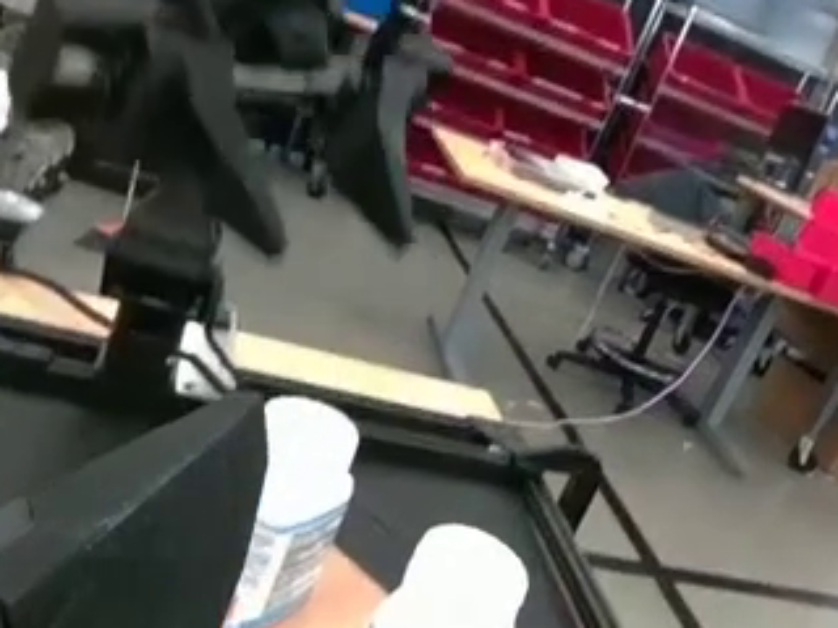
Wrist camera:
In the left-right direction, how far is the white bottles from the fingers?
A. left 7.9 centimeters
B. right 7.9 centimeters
A.
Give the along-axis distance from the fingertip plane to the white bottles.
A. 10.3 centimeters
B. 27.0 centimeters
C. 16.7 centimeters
C.
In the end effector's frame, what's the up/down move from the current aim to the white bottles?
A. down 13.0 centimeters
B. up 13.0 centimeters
A.
